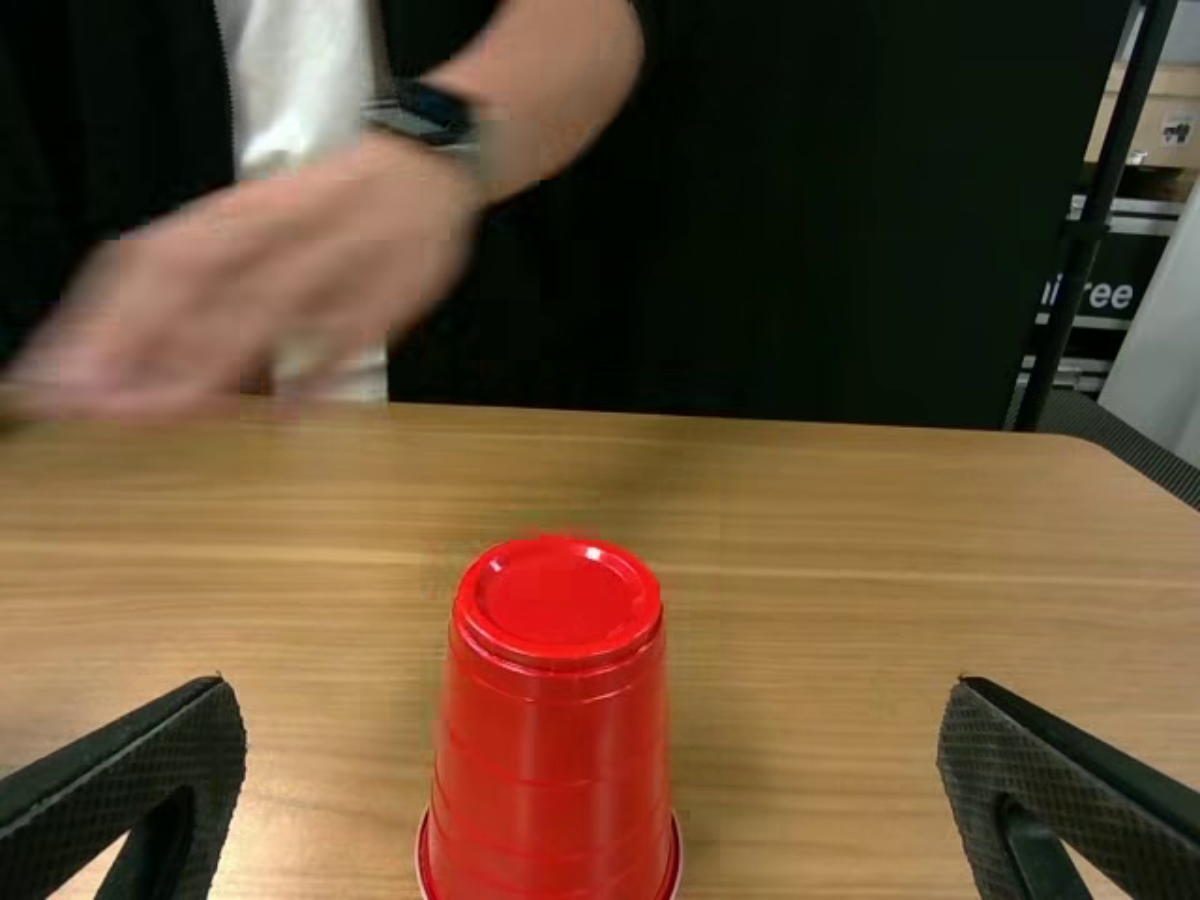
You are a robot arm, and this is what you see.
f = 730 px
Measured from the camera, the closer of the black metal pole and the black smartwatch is the black smartwatch.
